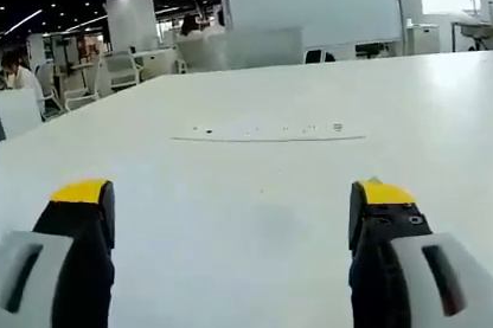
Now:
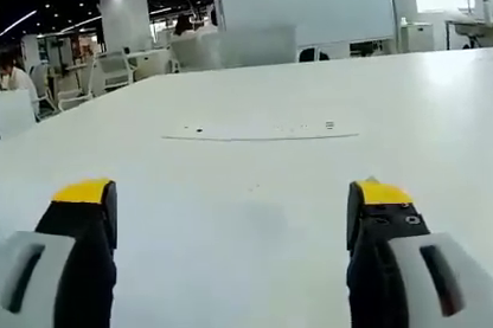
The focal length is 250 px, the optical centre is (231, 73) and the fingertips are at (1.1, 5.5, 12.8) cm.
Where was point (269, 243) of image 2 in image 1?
[277, 243]
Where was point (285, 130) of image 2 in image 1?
[293, 132]
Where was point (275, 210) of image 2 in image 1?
[281, 212]
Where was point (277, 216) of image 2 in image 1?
[284, 217]
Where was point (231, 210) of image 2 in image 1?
[240, 211]
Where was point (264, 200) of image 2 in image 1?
[272, 201]
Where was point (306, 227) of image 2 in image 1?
[311, 229]
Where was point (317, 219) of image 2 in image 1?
[323, 220]
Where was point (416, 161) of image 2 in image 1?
[419, 163]
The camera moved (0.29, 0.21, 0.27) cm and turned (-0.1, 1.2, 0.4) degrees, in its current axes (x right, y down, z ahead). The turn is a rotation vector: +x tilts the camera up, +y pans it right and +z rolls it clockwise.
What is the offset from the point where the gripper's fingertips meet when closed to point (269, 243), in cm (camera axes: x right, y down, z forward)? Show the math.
Match in image 1: (277, 243)
Lens distortion: too large to triangulate
Depth by eye ≈ 15.1 cm
Right of the camera ≈ 2.8 cm
Down from the camera ≈ 12.5 cm
From the fingertips = (right, down, depth) - fingertips = (2.8, 12.5, 15.1) - (1.1, 5.5, 12.8) = (1.7, 7.0, 2.3) cm
Between the fingers? no
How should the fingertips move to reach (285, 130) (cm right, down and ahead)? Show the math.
Match in image 1: (293, 132)
Lens distortion: small
With the camera's turn undone = (293, 132) rotated by (0.1, -1.2, -0.4) degrees = (288, 131)
Parallax in x = 288 - 285 = 3 px, too small to triangulate
Depth by eye ≈ 34.5 cm
Right of the camera ≈ 7.6 cm
Down from the camera ≈ 8.2 cm
From the fingertips = (right, down, depth) - fingertips = (7.6, 8.2, 34.5) - (1.1, 5.5, 12.8) = (6.5, 2.7, 21.7) cm
Between the fingers? no
